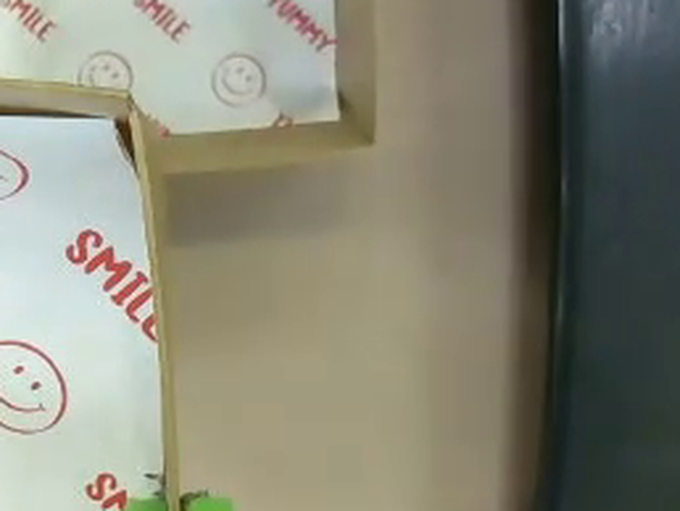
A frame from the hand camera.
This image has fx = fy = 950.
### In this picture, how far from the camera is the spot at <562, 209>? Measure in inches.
It's 13 in away.

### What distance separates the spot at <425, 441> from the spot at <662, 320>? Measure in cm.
My estimate is 11 cm.

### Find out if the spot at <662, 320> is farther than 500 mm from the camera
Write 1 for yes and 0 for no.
0

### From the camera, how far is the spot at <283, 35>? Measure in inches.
Somewhere near 12 in.

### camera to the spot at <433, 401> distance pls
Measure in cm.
Roughly 37 cm from the viewpoint.

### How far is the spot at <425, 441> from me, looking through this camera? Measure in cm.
About 37 cm from the camera.

